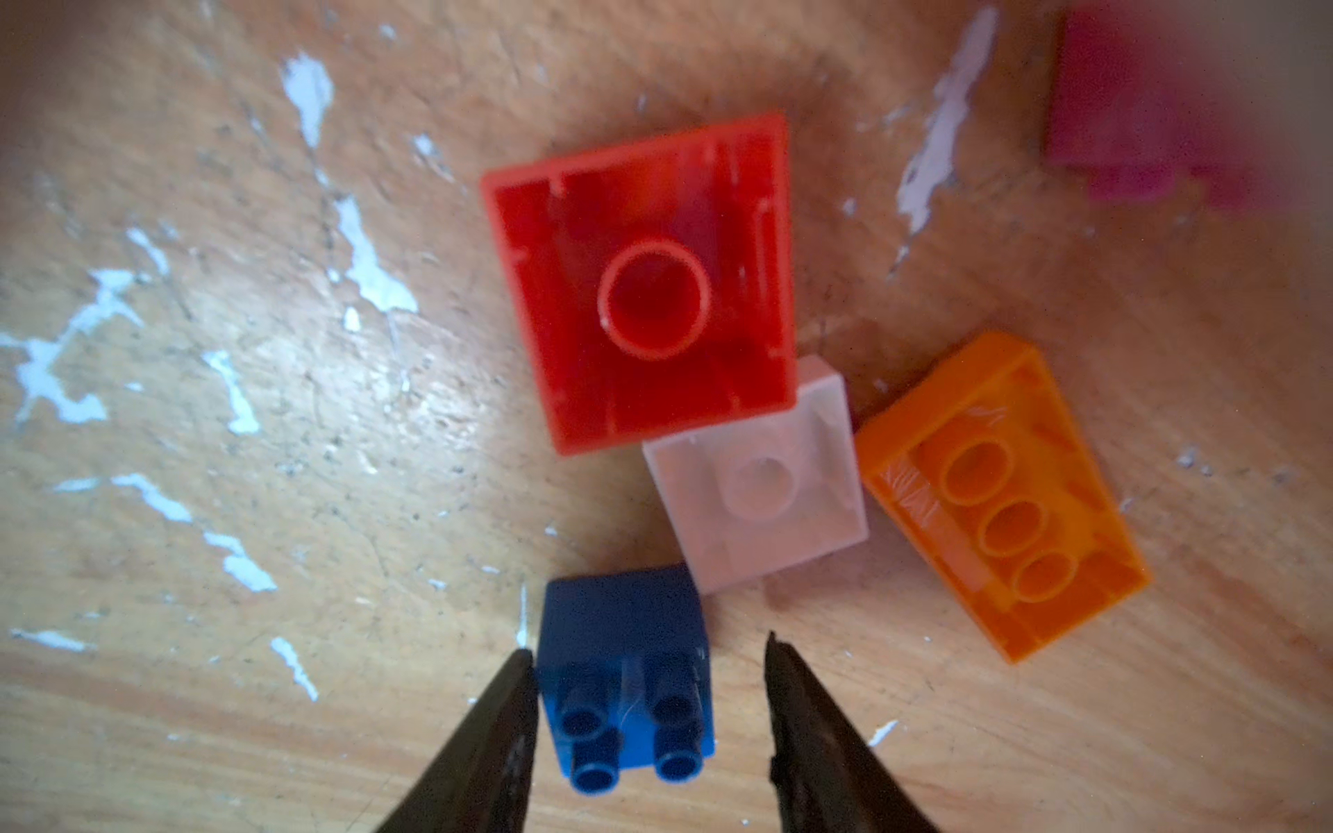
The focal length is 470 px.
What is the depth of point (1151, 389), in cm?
9.3
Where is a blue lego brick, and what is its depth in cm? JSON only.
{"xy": [622, 649], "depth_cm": 8.5}
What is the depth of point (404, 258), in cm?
7.2
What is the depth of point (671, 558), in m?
0.100
